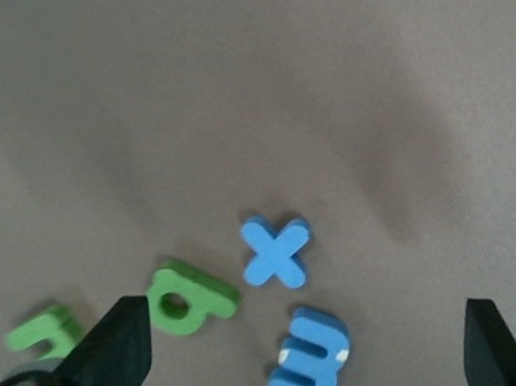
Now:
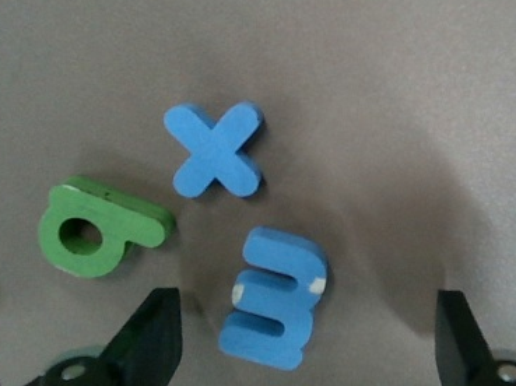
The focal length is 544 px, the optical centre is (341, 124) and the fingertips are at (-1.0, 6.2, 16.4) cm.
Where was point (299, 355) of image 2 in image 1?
out of view
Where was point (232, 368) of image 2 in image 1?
out of view
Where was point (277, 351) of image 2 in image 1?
out of view
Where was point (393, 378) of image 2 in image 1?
out of view
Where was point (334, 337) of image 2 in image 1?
out of view
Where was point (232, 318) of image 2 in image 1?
[277, 373]
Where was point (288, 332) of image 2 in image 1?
out of view
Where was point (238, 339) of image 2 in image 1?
out of view
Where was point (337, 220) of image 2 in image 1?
[361, 309]
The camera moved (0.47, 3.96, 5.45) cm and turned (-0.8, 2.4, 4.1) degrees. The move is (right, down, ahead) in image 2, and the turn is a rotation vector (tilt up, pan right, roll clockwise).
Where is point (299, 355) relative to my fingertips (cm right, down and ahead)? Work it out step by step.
Same point in image 1: out of view, so can't triangulate
Depth by eye ~ 14.4 cm
Right of the camera = (x - centre x) * depth / focal length = (299 - 341) * 14.4 / 544 = -1.1 cm
Down from the camera = (y - centre y) * depth / focal length = (355 - 124) * 14.4 / 544 = 6.1 cm
From the fingertips = (right, down, depth) - fingertips = (-1.1, 6.1, 14.4) - (-1.0, 6.2, 16.4) = (-0.1, -0.1, -2.0) cm
Would the fingertips close on that exact spot? yes
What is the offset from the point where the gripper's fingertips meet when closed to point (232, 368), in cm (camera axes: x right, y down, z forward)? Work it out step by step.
Same point in image 1: out of view, so can't triangulate
Depth by eye ~ 15.7 cm
Right of the camera = (x - centre x) * depth / focal length = (232 - 341) * 15.7 / 544 = -3.1 cm
Down from the camera = (y - centre y) * depth / focal length = (368 - 124) * 15.7 / 544 = 7.0 cm
From the fingertips = (right, down, depth) - fingertips = (-3.1, 7.0, 15.7) - (-1.0, 6.2, 16.4) = (-2.1, 0.8, -0.7) cm
Would the fingertips close on that exact spot? maybe
